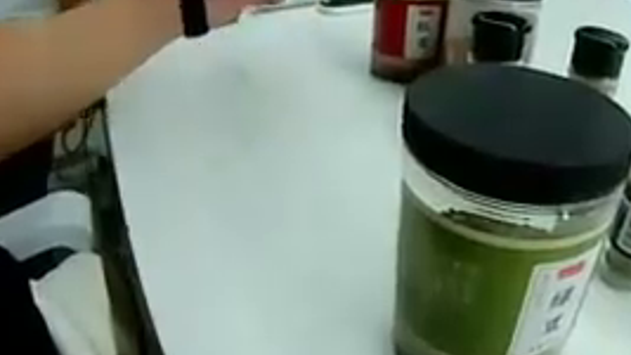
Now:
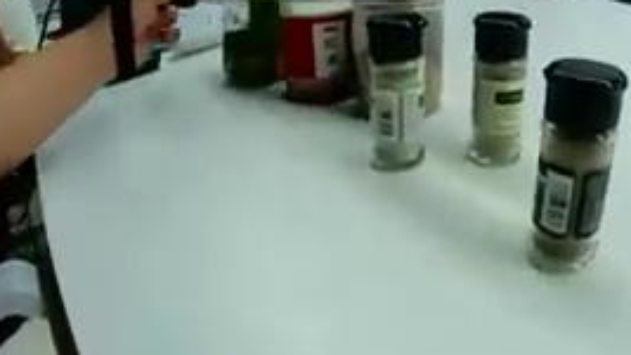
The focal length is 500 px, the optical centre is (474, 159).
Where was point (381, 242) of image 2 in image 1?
hidden
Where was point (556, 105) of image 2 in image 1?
out of view
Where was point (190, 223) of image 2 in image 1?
[267, 188]
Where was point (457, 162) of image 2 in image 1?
hidden
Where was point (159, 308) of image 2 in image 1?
[232, 271]
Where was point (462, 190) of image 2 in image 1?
hidden
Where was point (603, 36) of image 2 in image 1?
out of view
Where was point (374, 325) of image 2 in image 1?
hidden
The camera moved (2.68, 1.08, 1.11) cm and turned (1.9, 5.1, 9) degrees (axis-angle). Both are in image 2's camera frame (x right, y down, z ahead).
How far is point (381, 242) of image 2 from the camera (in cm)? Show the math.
Match in image 1: hidden, so can't triangulate
Depth ~ 28.4 cm
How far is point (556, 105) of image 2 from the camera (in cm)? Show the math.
Match in image 1: out of view, so can't triangulate
Depth ~ 22.7 cm
